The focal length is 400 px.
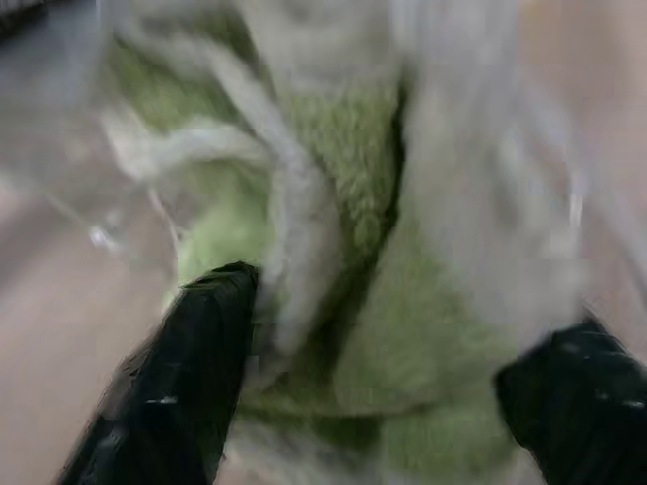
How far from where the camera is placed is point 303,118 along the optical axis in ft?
0.25

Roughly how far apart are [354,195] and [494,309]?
0.03 m

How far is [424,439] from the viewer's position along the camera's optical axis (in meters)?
0.07

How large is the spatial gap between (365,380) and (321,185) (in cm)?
3.8

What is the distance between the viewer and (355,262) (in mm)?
78

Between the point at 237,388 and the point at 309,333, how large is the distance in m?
0.02

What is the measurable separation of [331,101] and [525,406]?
6.4 centimetres

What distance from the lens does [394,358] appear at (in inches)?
2.76

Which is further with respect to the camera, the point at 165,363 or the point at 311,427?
the point at 311,427

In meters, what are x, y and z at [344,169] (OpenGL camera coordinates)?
(0.005, 0.014, -0.075)

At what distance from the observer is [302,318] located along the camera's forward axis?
7.8cm

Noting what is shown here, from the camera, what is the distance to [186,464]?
0.201ft

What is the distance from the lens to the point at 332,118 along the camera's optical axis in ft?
0.24

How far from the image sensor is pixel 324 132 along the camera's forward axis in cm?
7.5

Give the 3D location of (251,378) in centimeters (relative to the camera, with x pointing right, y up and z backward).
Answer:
(-1.4, -2.8, -8.1)

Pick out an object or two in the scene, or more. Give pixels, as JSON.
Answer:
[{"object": "white cord", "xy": [294, 231]}]

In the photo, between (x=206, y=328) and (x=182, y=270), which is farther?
(x=182, y=270)
